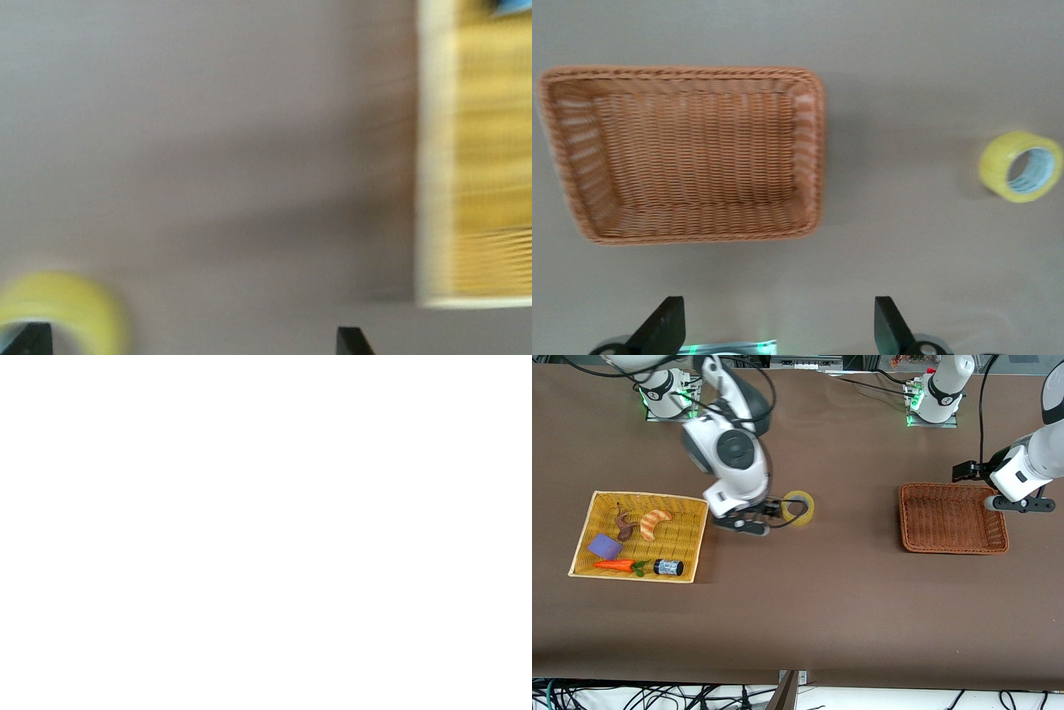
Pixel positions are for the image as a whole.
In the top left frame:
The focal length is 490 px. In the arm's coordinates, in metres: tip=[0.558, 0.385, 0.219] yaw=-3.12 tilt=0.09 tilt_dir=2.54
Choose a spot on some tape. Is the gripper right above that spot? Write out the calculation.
Tape: at (106, 341)
Spot straight below the gripper: (195, 192)
Gap right in the picture ≈ -0.070 m
Gap up in the picture ≈ -0.110 m
Picture right, in the arm's axes = (cos(yaw), sin(yaw)) = (cos(-3.12), sin(-3.12)) = (-1.000, -0.022)
Picture up, in the arm's axes = (-sin(yaw), cos(yaw)) = (0.022, -1.000)
Move = gap right × picture right + gap up × picture up = -0.070 × (-1.000, -0.022) + (-0.110) × (0.022, -1.000) = (0.068, 0.112) m
Target = tip + move = (0.558, 0.385) + (0.068, 0.112) = (0.626, 0.497) m
Distance to move = √(0.068² + 0.112²) = 0.131 m
Lined up (within 0.02 m)? 0.131 ≥ 0.02, so no
